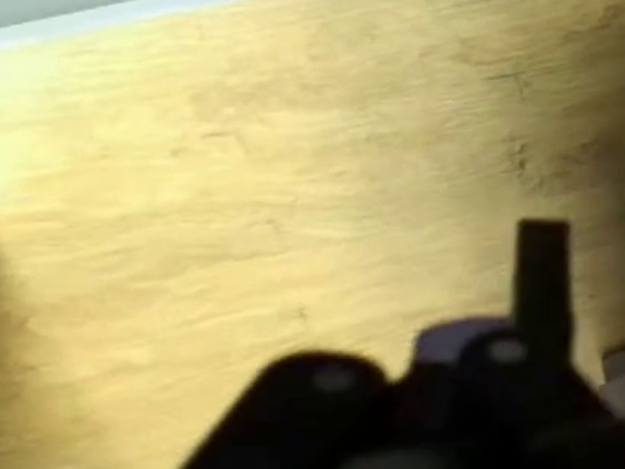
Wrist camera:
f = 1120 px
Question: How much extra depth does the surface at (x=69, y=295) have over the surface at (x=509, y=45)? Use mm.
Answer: ~86 millimetres.

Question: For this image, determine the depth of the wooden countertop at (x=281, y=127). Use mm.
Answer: ~564 millimetres.

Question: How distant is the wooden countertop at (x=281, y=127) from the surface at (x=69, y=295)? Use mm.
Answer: ~148 millimetres.

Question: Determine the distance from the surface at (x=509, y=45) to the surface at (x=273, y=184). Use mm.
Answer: ~139 millimetres.

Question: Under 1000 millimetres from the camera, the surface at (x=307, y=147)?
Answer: Yes.

